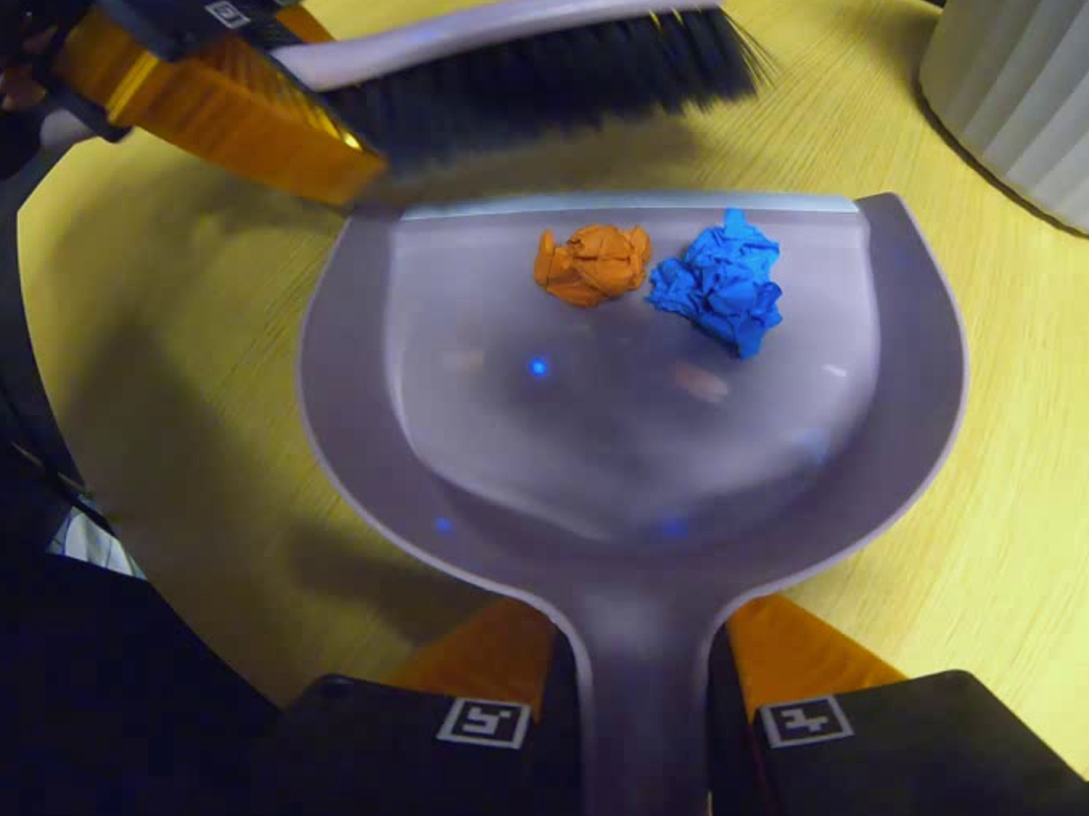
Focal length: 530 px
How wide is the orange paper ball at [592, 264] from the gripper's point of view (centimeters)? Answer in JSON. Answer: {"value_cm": 4}
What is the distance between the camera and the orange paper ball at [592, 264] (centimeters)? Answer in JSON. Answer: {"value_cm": 16}
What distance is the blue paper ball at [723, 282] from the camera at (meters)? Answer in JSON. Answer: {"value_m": 0.16}
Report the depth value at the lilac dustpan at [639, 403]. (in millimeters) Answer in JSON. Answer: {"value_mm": 165}
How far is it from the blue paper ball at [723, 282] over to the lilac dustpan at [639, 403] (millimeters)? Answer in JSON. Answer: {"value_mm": 51}
